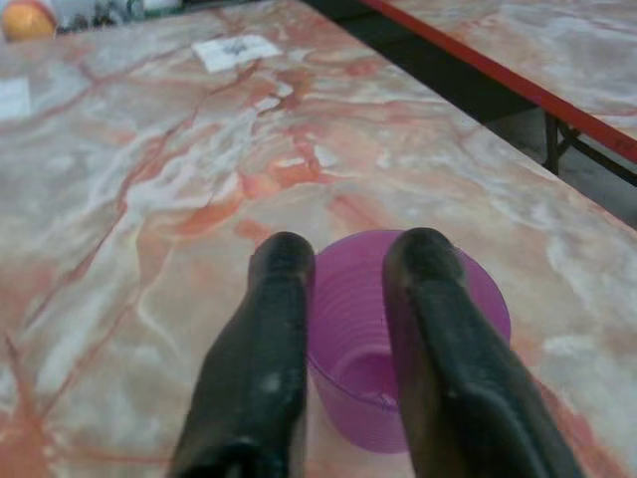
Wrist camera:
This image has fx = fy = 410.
> Tell me the distance from the camera to the point at (x=28, y=173).
14.7 inches
> depth from camera for the point at (x=560, y=386)
8.6 inches
> Check the photo: how much farther is the point at (x=386, y=119) than the point at (x=75, y=346)?
6.9 inches
> Tell me how far it is between the point at (x=386, y=119) and the point at (x=28, y=173).
13.7 inches
> Compare the depth of the point at (x=46, y=345) and the point at (x=464, y=209); which is closer to the camera?
the point at (x=46, y=345)
